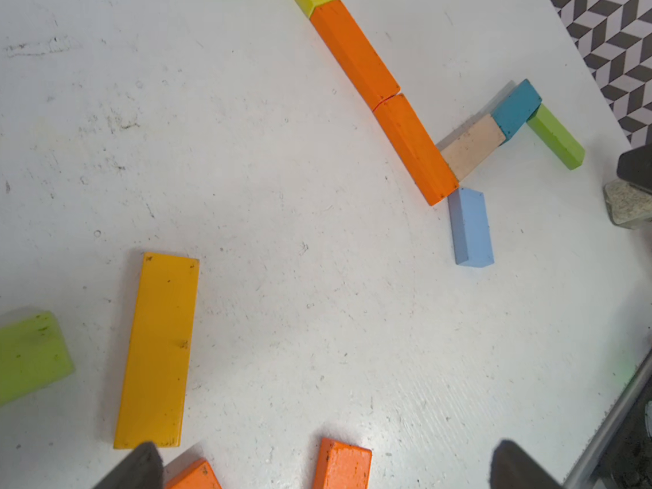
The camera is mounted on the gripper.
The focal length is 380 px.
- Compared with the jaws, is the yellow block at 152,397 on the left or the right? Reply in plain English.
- Compared with the jaws, the yellow block at 152,397 is off to the left.
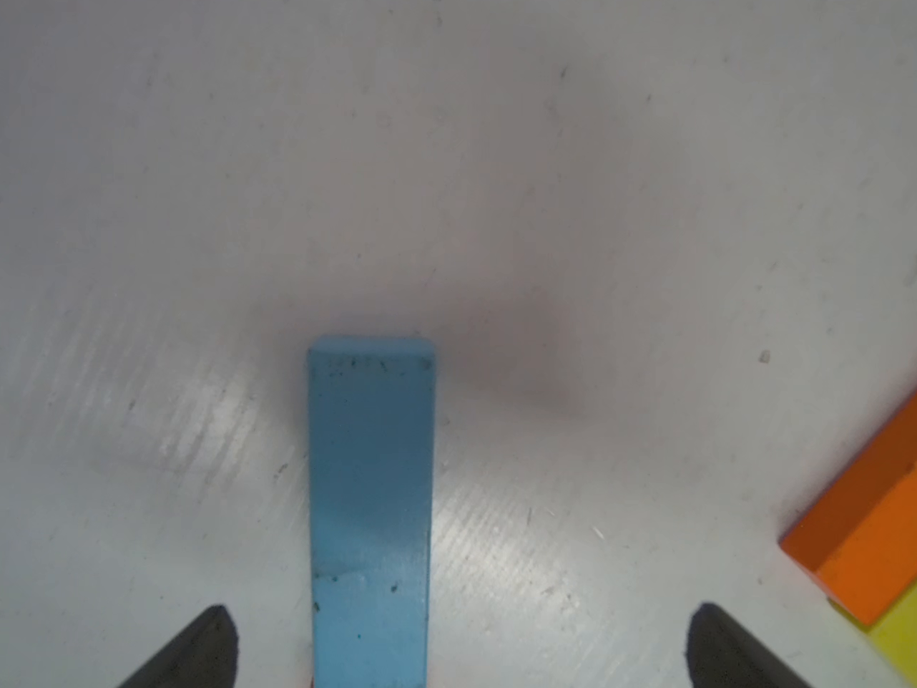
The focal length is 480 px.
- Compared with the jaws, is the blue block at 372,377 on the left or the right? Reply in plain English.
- Compared with the jaws, the blue block is off to the left.
